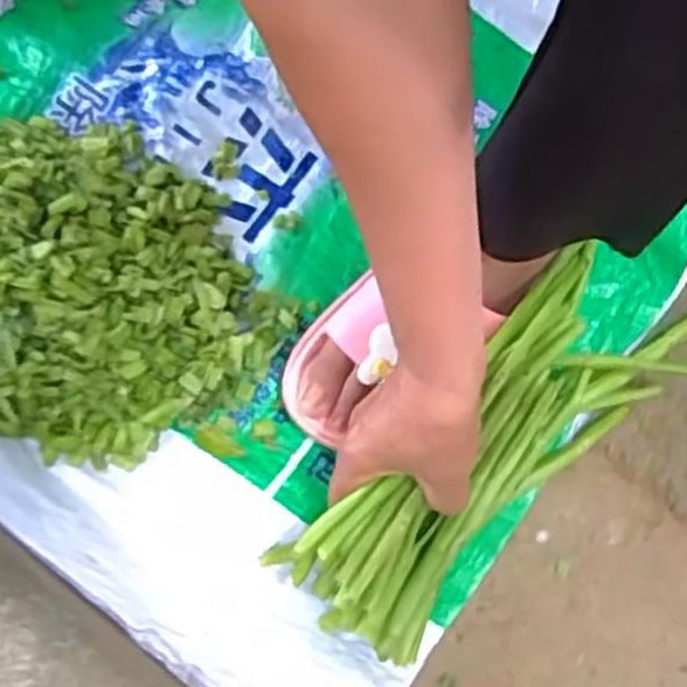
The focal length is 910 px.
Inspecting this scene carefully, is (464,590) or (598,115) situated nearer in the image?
(598,115)

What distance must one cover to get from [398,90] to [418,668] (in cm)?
33.6

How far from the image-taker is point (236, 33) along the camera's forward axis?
616 mm

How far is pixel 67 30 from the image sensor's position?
0.633 m

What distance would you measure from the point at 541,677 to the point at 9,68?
20.53 inches

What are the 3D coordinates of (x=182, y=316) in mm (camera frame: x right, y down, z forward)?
(-98, -17, 562)

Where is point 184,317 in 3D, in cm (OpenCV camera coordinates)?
(-9.8, -1.6, 56.2)

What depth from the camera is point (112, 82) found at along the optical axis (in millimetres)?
613

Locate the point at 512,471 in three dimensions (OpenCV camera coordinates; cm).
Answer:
(10.0, 7.6, 52.9)

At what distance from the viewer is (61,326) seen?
53.0 cm

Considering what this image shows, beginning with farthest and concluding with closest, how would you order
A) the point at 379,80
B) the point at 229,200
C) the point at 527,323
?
the point at 229,200 > the point at 527,323 > the point at 379,80

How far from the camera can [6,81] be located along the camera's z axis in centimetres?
62.2

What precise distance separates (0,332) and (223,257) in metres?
0.142

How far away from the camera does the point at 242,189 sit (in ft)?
1.987

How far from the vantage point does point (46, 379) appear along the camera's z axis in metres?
0.533

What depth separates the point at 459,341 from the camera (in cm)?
42.3

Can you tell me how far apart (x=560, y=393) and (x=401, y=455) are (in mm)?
130

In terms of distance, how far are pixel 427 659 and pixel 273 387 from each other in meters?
0.189

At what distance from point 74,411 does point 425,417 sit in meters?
0.223

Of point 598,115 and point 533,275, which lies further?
point 533,275

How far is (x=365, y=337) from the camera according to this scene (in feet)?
1.750

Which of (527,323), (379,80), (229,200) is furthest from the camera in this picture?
(229,200)

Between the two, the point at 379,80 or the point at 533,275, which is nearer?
the point at 379,80
